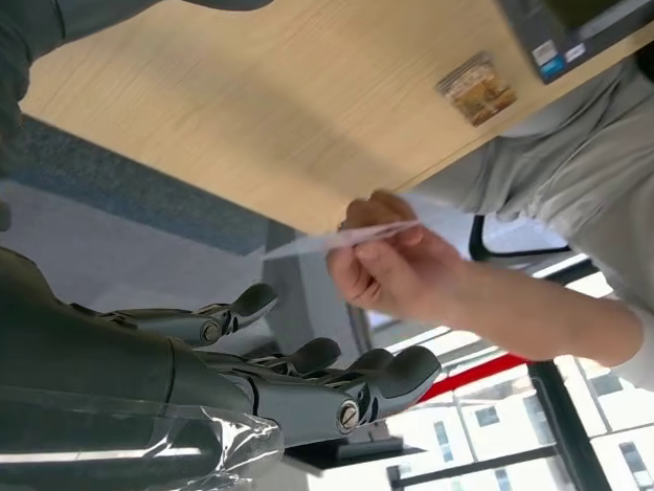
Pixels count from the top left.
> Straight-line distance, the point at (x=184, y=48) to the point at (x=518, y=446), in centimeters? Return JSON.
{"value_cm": 400.0}
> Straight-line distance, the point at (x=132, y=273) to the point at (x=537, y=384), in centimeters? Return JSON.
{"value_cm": 303.2}
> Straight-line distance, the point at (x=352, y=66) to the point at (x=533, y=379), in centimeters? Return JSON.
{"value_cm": 368.5}
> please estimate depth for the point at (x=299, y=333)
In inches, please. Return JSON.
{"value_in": 53.1}
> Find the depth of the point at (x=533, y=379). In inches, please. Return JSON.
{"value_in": 138.6}
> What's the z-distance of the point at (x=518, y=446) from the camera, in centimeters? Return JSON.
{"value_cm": 356.8}
